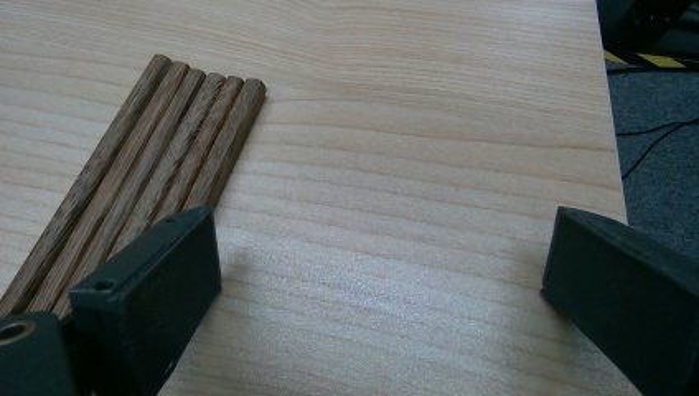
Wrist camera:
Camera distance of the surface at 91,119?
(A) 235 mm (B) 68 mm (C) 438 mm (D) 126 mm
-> D
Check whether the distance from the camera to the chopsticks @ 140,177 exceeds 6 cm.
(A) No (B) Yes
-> B
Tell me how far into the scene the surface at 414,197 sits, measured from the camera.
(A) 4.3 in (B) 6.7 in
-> A
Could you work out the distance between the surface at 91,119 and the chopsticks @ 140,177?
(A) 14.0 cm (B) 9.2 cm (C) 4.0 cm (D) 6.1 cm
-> C
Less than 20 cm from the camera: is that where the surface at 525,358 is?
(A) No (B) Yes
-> B
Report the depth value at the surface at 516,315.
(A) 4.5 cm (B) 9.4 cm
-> B
